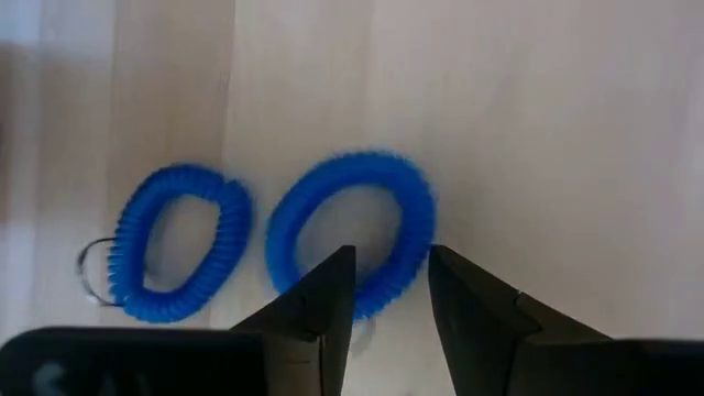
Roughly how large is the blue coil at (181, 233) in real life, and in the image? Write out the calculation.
Physical size ≈ 5.6 cm
Edges: (142, 320), (210, 170)
Size in the image = √((210 - 142)² + (320 - 170)²) = 165 px
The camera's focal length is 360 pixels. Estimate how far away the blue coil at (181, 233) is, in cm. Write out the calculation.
Depth = focal length × physical size / size in the image = 360 × 5.6 / 165 = 12.2 cm
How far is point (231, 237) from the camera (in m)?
0.12
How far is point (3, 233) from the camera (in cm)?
14.2
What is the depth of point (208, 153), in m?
0.12
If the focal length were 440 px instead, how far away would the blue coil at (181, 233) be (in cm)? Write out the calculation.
Depth = focal length × physical size / size in the image = 440 × 5.6 / 165 = 14.9 cm
